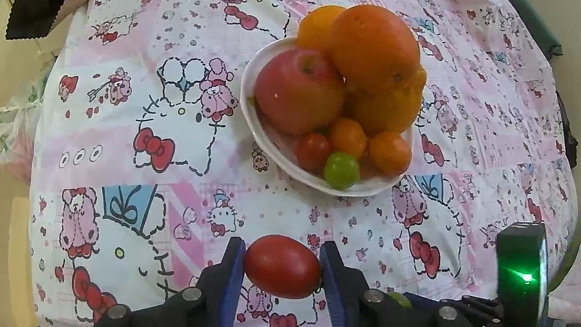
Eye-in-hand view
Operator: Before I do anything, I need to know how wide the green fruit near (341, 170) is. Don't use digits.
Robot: three centimetres
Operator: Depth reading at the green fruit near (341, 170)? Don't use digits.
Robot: twenty-one centimetres
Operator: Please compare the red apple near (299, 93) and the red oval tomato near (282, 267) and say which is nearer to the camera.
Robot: the red oval tomato
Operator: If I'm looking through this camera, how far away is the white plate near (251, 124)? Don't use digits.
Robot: twenty-one centimetres
